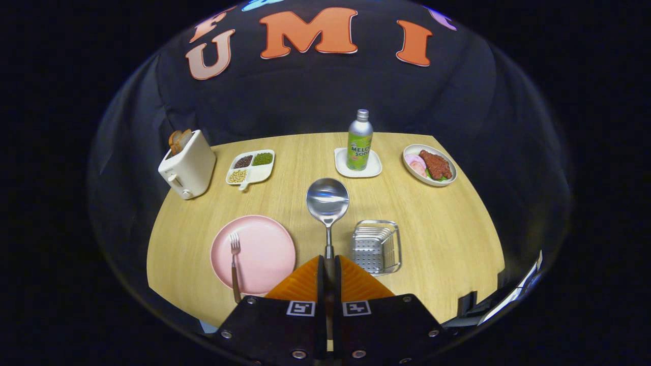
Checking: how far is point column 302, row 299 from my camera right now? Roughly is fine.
Roughly 0.07 m.
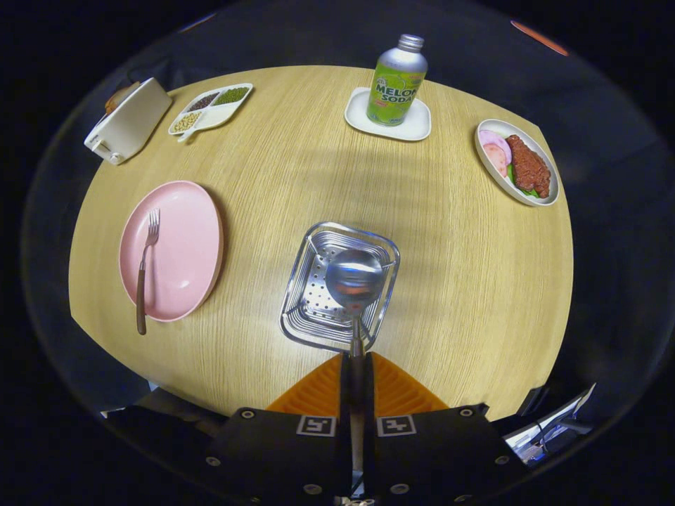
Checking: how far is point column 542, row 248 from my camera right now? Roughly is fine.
Roughly 0.27 m.
